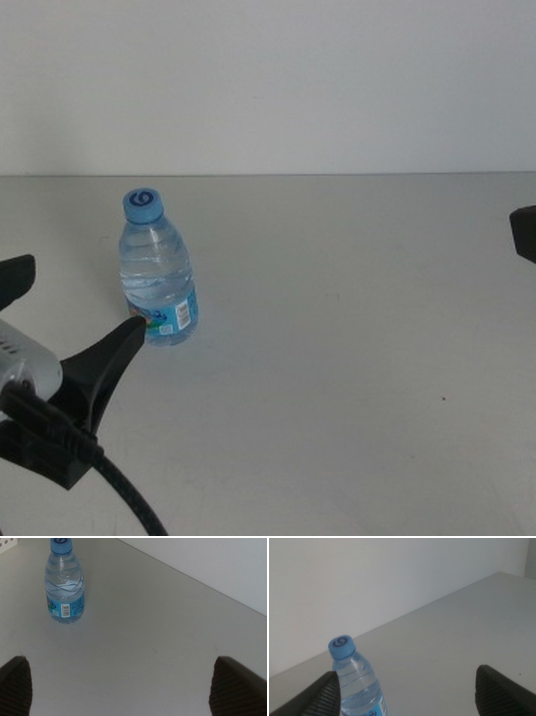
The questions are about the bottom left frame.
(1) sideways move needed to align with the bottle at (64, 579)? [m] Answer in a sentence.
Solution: The left/right gap between the gripper fingers and the bottle at (64, 579) measures 0.072 m to the left.
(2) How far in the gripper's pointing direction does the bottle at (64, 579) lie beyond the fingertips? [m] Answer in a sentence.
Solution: In the gripper's forward direction, the gap from the tips to the bottle at (64, 579) measures 0.343 m.
